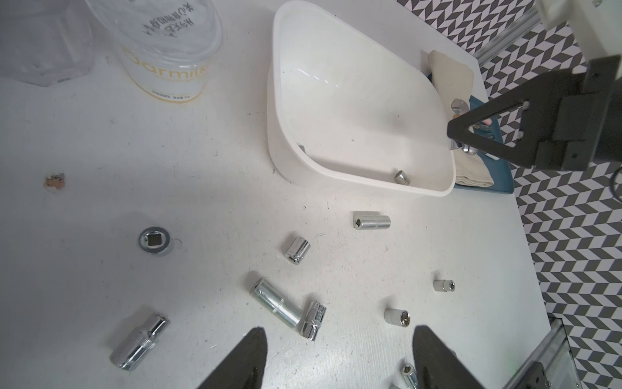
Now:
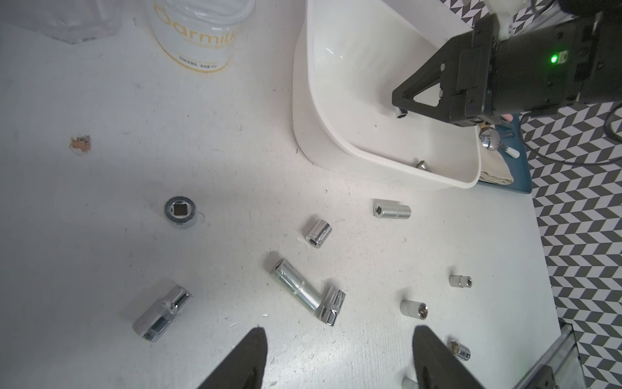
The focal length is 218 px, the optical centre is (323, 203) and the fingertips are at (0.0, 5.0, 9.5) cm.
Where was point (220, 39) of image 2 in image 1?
[189, 73]
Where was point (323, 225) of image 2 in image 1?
[301, 242]
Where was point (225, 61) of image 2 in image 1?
[199, 89]
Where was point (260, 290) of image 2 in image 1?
[240, 310]
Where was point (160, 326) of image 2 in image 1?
[137, 355]
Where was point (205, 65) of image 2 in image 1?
[178, 97]
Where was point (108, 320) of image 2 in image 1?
[84, 353]
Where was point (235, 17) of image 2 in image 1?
[202, 54]
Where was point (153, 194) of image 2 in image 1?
[128, 225]
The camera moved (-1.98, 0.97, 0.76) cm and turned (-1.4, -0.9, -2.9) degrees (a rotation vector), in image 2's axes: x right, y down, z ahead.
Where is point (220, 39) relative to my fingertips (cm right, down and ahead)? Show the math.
In image 1: (189, 73)
Lens distortion: small
With the camera's turn undone = (189, 73) rotated by (1.4, 0.9, 2.9) degrees = (199, 60)
Disparity in x = 199 - 220 = -21 px
Pixels from centre = 199 - 323 = -124 px
Depth = (focal length * move right - pixels from centre * move ahead) / disparity = (218 * (-1.98) - (-124) * 0.76) / (-21) = (-431.64 - (-94.24)) / (-21) = -337.4 / (-21) = 16.1 cm
Right of the camera ≈ -7.7 cm
Down from the camera ≈ -11.4 cm
From the fingertips = (right, down, depth) - fingertips = (-7.7, -11.4, 16.1) - (0.0, 5.0, 9.5) = (-7.7, -16.4, 6.6) cm
Between the fingers? no
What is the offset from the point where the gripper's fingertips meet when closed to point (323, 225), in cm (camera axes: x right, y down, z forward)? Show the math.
In image 1: (301, 242)
Lens distortion: small
With the camera's turn undone = (301, 242) rotated by (1.4, 0.9, 2.9) degrees = (303, 235)
Disparity in x = 303 - 323 = -20 px
Pixels from centre = 303 - 323 = -20 px
Depth = (focal length * move right - pixels from centre * move ahead) / disparity = (218 * (-1.98) - (-20) * 0.76) / (-20) = (-431.64 - (-15.2)) / (-20) = -416.44 / (-20) = 20.8 cm
Right of the camera ≈ -0.1 cm
Down from the camera ≈ 1.9 cm
From the fingertips = (right, down, depth) - fingertips = (-0.1, 1.9, 20.8) - (0.0, 5.0, 9.5) = (-0.1, -3.1, 11.3) cm
Between the fingers? no
